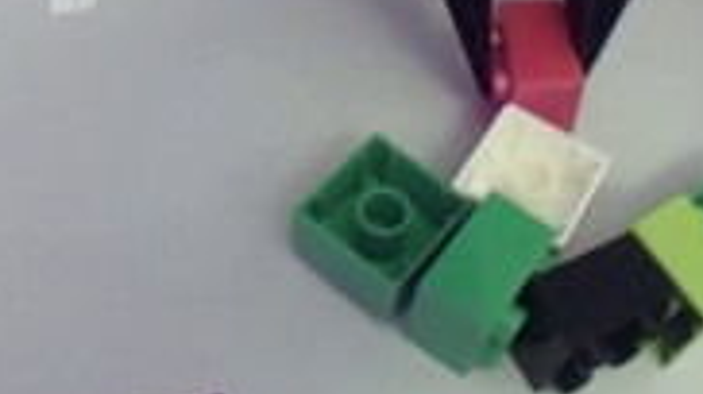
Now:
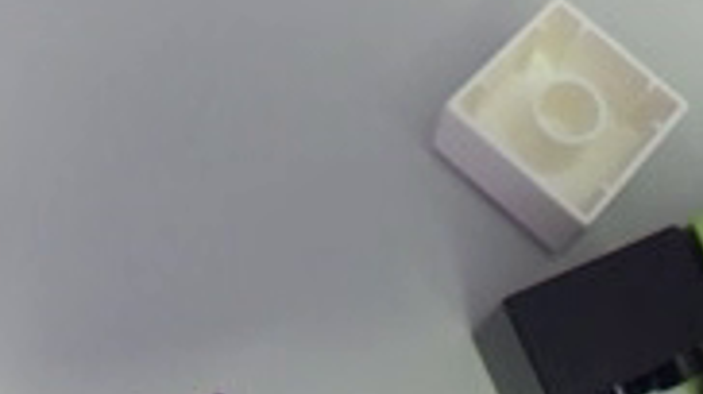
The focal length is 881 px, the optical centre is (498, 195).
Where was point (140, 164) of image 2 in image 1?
[231, 269]
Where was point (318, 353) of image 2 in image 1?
[393, 375]
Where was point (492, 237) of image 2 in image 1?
hidden
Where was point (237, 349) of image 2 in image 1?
[334, 384]
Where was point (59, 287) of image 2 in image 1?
[189, 365]
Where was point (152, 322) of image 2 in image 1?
[267, 377]
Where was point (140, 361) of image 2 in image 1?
out of view
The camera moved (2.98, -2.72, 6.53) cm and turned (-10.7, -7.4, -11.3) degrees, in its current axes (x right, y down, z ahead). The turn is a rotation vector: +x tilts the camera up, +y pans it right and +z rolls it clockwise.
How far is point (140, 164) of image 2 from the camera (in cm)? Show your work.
Same point in image 1: (231, 269)
Lens distortion: too large to triangulate
Depth ≈ 15.7 cm
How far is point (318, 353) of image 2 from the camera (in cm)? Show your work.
Same point in image 1: (393, 375)
Lens distortion: small
Without the rotation = (393, 375) rotated by (10.7, 7.4, 11.3) degrees = (491, 196)
Shift in x = 491 - 318 = 173 px
Pixels from centre = 491 - 498 = -7 px
Depth = (focal length * move right - pixels from centre * move ahead) / shift = (881 * 2.98 - (-7) * 6.53) / 173 = (2625.38 - (-45.71)) / 173 = 2671.09 / 173 = 15.4 cm
